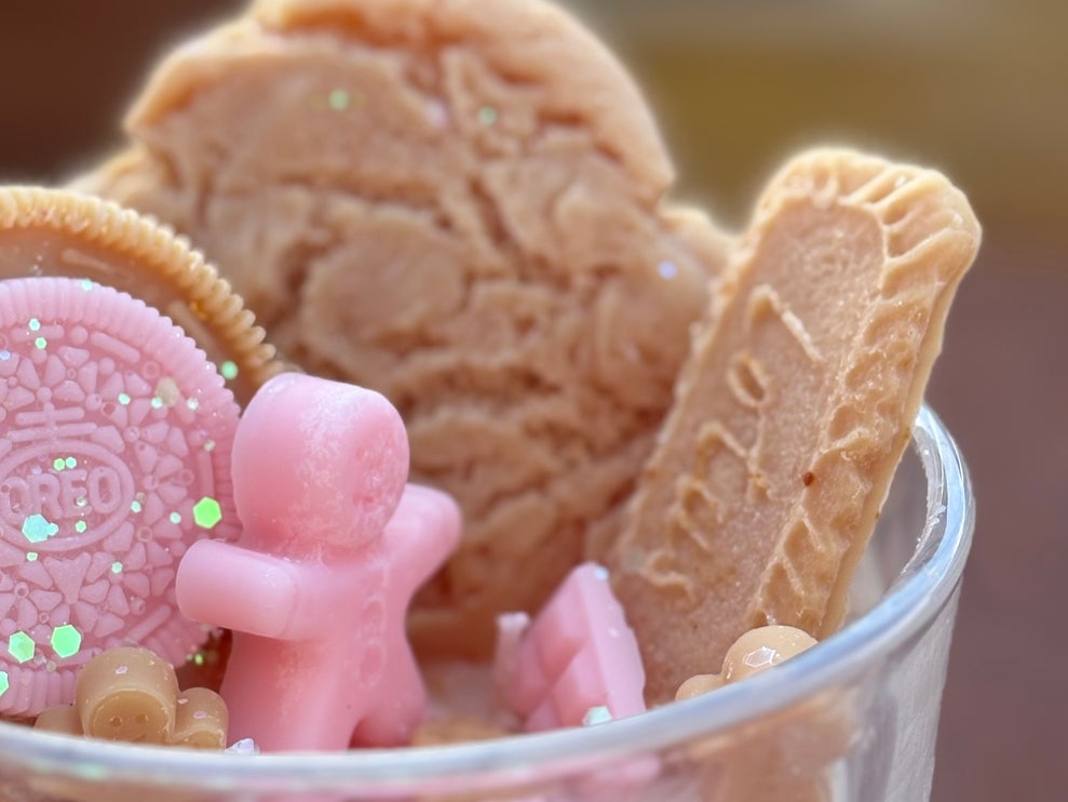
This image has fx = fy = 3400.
the tan cookie wax shape at (441, 241) depth from viewpoint (m): 0.335
depth at the pink wax piece at (32, 489) (m): 0.305
camera-to-spot at pixel (338, 638) distance (m): 0.306
depth at the rectangular biscuit wax piece at (792, 408) (m): 0.314
distance from camera to the pink gingerbread man wax figure at (322, 570) (m): 0.304
depth of the spot at pixel (484, 214) (m): 0.334
